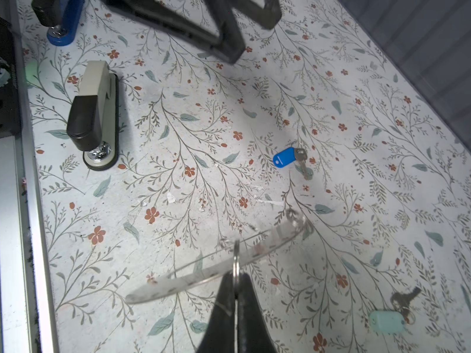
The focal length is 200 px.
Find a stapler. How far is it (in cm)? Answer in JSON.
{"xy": [93, 129], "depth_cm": 23.0}
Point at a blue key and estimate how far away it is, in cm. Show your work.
Position in the image: (283, 158)
Edge pixels: (273, 163), (294, 153)
Size in pixels = sqrt((294 - 273)^2 + (163 - 153)^2) = 23 px
Real size: about 3.9 cm
Depth = focal length * real size / size in pixels = 200 * 3.9 / 23 = 33.9 cm
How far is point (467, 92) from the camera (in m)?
0.41
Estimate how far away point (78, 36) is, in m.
0.35
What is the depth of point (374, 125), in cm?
38.4
